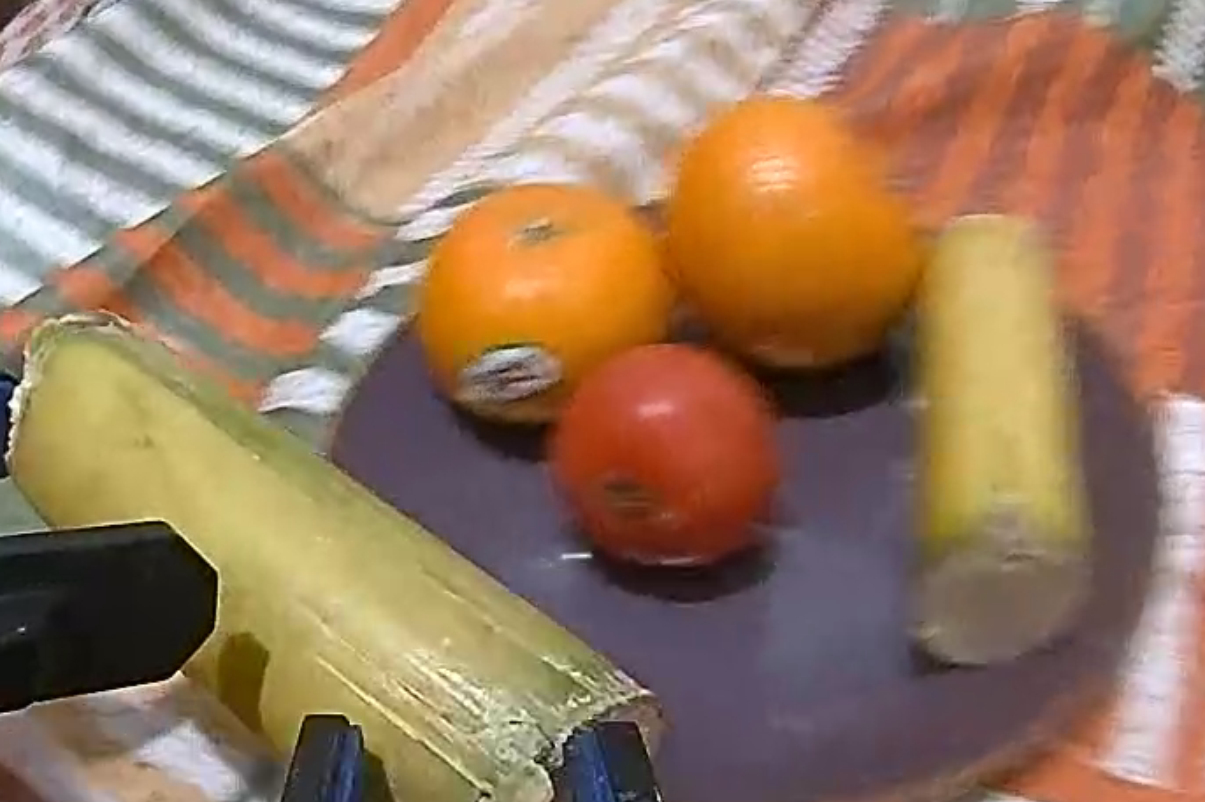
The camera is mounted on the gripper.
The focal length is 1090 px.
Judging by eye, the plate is 207 mm from the camera.
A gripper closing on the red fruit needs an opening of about 46 mm.
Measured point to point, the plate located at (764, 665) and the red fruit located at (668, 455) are 46 mm apart.
